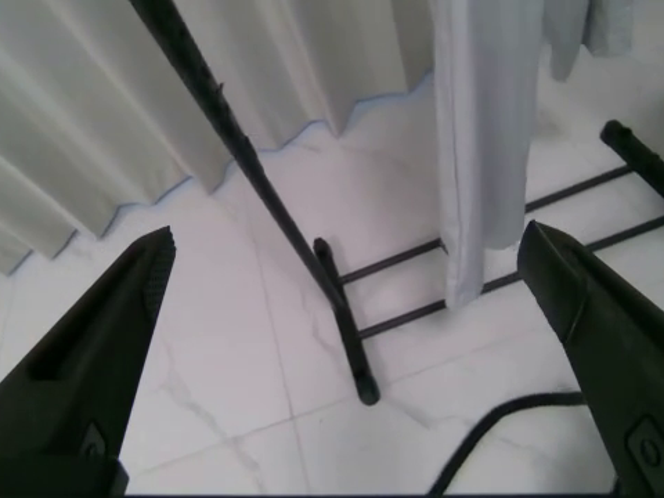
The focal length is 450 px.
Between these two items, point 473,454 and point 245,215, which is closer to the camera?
point 473,454

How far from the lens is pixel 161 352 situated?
103.6cm

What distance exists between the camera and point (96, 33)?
94.8cm

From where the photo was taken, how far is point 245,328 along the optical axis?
3.327ft

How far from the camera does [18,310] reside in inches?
49.35

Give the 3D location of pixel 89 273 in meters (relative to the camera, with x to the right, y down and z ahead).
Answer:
(-0.707, 0.070, 1.259)

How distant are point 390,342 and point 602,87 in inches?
33.44

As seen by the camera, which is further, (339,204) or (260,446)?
(339,204)

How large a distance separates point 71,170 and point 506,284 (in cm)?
114.3

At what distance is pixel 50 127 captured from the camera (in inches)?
43.20

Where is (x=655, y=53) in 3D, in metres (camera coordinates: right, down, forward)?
(0.816, -0.496, 1.160)

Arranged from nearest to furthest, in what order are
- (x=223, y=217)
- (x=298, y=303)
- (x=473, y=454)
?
1. (x=473, y=454)
2. (x=298, y=303)
3. (x=223, y=217)

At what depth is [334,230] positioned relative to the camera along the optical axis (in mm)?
1103

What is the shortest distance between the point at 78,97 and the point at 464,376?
107.6 cm

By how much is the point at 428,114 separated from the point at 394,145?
0.139 metres

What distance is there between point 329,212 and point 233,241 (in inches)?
10.71

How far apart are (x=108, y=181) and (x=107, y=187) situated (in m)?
0.021

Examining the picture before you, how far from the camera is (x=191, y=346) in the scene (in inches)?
40.43

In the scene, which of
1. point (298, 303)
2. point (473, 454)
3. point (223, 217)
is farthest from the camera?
point (223, 217)

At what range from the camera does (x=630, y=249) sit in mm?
886

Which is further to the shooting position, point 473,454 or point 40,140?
point 40,140

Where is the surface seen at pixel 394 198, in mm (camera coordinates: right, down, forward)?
(150, -124, 1106)

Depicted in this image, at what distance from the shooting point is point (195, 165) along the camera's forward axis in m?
1.244
